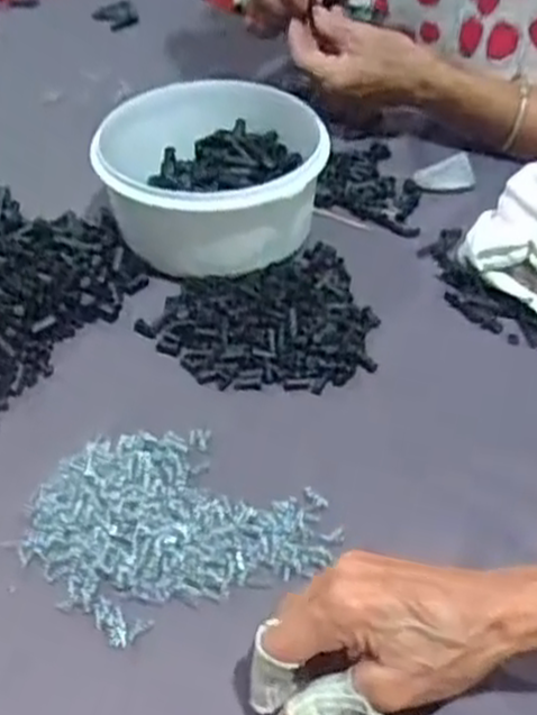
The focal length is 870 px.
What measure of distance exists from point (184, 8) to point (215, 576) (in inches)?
27.58

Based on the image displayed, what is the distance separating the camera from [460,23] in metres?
0.799

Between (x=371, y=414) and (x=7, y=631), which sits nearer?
(x=7, y=631)

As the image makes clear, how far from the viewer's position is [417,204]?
710 millimetres

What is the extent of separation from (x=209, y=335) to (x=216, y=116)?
211mm

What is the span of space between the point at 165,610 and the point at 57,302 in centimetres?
25.0

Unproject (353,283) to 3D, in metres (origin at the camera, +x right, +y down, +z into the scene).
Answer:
(0.059, -0.050, 0.628)

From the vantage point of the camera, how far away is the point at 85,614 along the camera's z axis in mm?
433

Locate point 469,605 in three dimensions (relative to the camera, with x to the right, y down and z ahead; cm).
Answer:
(8.4, 10.4, 35.6)

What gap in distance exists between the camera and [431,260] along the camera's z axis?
648 mm

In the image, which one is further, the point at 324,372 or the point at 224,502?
the point at 324,372

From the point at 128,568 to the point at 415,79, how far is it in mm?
476

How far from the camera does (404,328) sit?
1.957 ft

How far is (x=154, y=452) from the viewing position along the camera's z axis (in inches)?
20.07

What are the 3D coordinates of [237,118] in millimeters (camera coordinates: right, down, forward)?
(-24, -181, 703)

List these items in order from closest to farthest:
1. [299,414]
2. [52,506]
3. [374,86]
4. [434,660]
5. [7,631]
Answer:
[434,660]
[7,631]
[52,506]
[299,414]
[374,86]

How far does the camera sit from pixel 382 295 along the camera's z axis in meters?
0.616

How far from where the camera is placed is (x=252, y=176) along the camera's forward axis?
0.668 m

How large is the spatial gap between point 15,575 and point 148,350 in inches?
7.40

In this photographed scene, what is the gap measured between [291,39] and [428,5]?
4.94 inches

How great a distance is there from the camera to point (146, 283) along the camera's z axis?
0.639 meters

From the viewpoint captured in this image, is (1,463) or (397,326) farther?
(397,326)

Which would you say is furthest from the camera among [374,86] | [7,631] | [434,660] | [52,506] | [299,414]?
[374,86]
